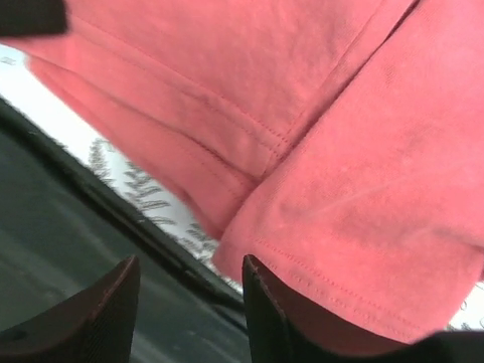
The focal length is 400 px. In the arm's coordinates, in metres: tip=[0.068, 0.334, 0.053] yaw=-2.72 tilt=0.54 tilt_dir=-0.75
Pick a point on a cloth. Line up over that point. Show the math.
Cloth: at (326, 111)
Where the gripper would land: (209, 225)
Gap right in the picture ≈ 0.046 m
Gap up in the picture ≈ 0.053 m
Picture right, in the arm's axes = (cos(yaw), sin(yaw)) = (cos(-2.72), sin(-2.72)) = (-0.912, -0.409)
Picture up, in the arm's axes = (-sin(yaw), cos(yaw)) = (0.409, -0.912)
Move = gap right × picture right + gap up × picture up = 0.046 × (-0.912, -0.409) + 0.053 × (0.409, -0.912) = (-0.020, -0.067) m
Target = tip + move = (0.068, 0.334) + (-0.020, -0.067) = (0.048, 0.267) m
Length of the move = √((-0.020)² + (-0.067)²) = 0.070 m
Lined up before moving (within 0.02 m)? 0.070 ≥ 0.02, so no
